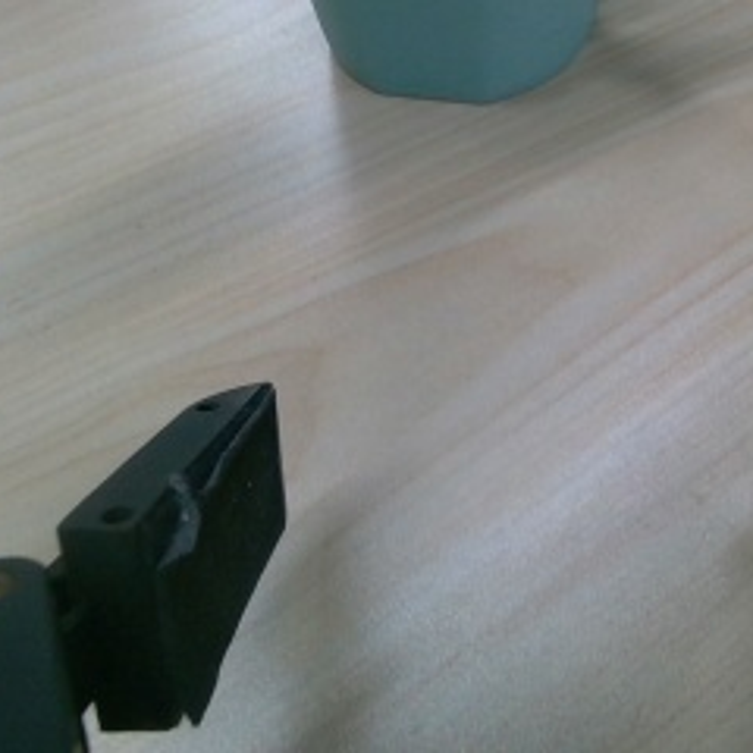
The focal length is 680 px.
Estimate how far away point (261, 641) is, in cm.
10.7
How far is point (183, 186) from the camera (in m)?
0.158
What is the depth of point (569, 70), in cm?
17.3
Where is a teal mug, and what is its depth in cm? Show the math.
Position in the image: (462, 51)
Endpoints: (334, 51), (575, 51)
Apparent size = 575 - 334 = 241 px
Real size ≈ 5.9 cm
Depth = focal length * real size / apparent size = 680 * 5.9 / 241 = 16.6 cm
